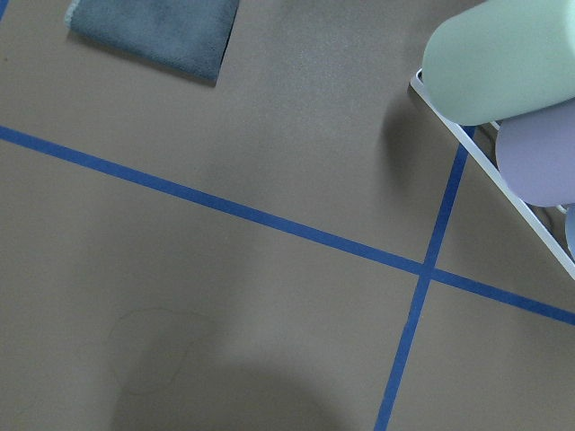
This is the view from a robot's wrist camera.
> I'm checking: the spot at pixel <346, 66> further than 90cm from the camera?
no
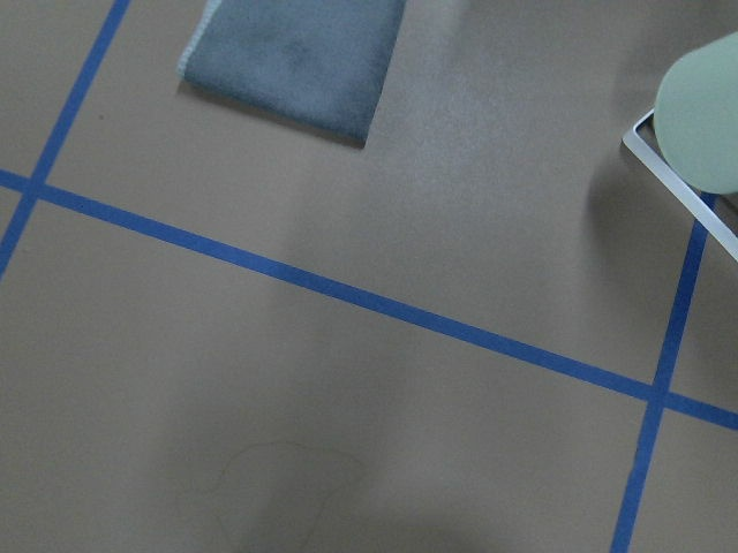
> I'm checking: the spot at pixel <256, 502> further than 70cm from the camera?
no
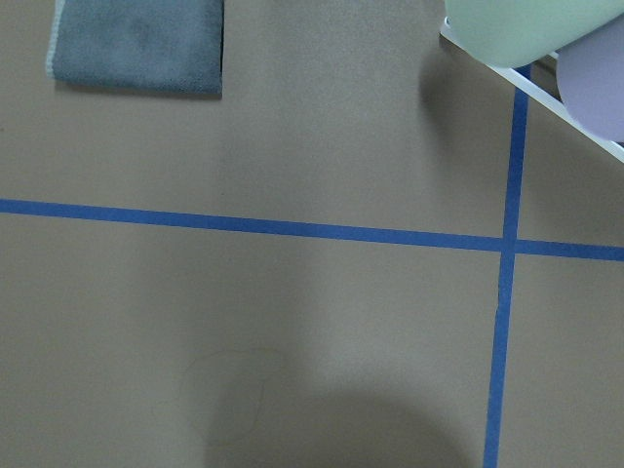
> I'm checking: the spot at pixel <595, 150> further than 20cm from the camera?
yes
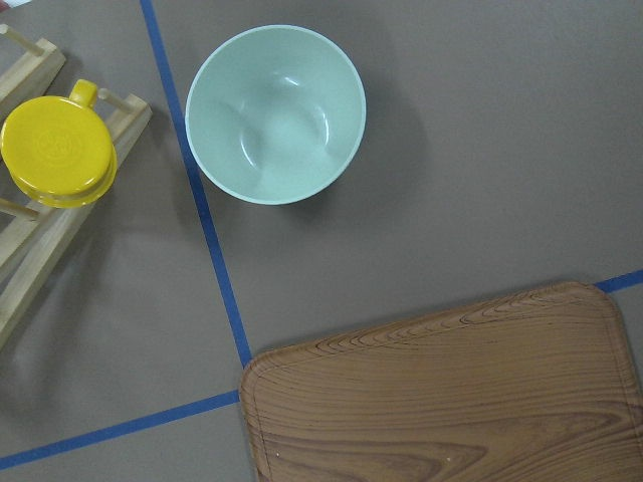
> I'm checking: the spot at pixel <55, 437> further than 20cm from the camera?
yes
